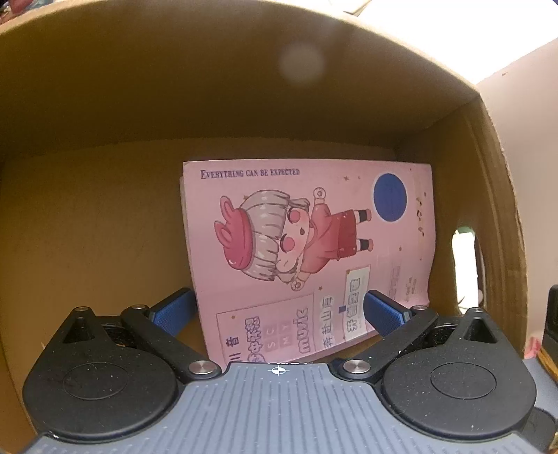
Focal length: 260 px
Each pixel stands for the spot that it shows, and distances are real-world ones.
Query: Please determine how far apart point (324, 222) and point (350, 271) are. No need to be exact.
Result: Just about 0.04 metres.
Query: Please determine how far apart point (74, 312) and point (241, 244) are. No need to be exact.
Result: Just about 0.08 metres.
Query: Please determine how far apart point (236, 91) and point (347, 168) are. No need to be exact.
Result: Just about 0.08 metres.
Query: Tell me which of point (231, 247) and point (350, 271) sits nearer to the lens.
Result: Looks like point (231, 247).
Query: How far back from the lens is point (241, 244)? No need to be exact.
Result: The camera is 0.13 metres from point (241, 244).
Query: How far is point (236, 91) from where the picture was taken? No need to be exact.
Result: Depth: 0.13 metres.
Query: What distance separates point (74, 312) from the camera? No need to be exact.
Result: Point (74, 312) sits about 0.08 metres away.
